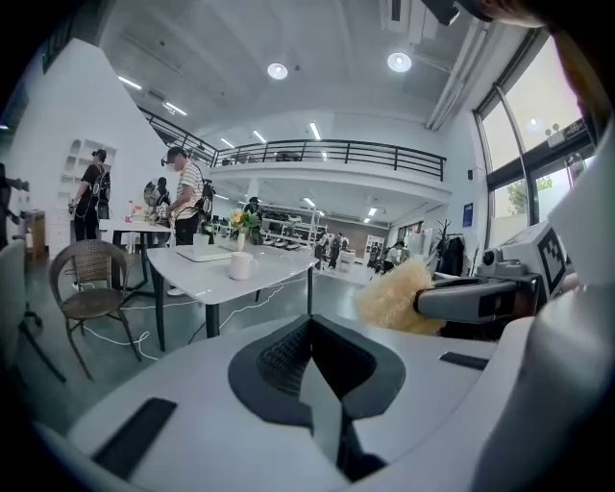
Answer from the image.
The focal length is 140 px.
I'm trying to figure out if pixel (354, 221) or the sponge at (396, 298) is closer to the camera. Which?
[A] pixel (354, 221) [B] the sponge at (396, 298)
[B] the sponge at (396, 298)
In this image, which is closer: pixel (296, 262) or pixel (291, 178)?
[A] pixel (296, 262) [B] pixel (291, 178)
[A] pixel (296, 262)
Depth reading at pixel (365, 170)?
[A] 435 centimetres [B] 293 centimetres
[B] 293 centimetres
Distance of pixel (406, 162) from the lens?
[A] 289 centimetres [B] 136 centimetres [C] 613 centimetres [D] 1301 centimetres
[A] 289 centimetres
In this picture, how far from the camera is pixel (208, 260)?
[A] 33 centimetres [B] 60 centimetres
[B] 60 centimetres
What's the depth of pixel (334, 170) in this frame?
[A] 315 centimetres [B] 179 centimetres
[A] 315 centimetres
Based on this photo, what's the distance between the sponge at (396, 298) and pixel (334, 170)?
[A] 250 centimetres [B] 355 centimetres
[B] 355 centimetres
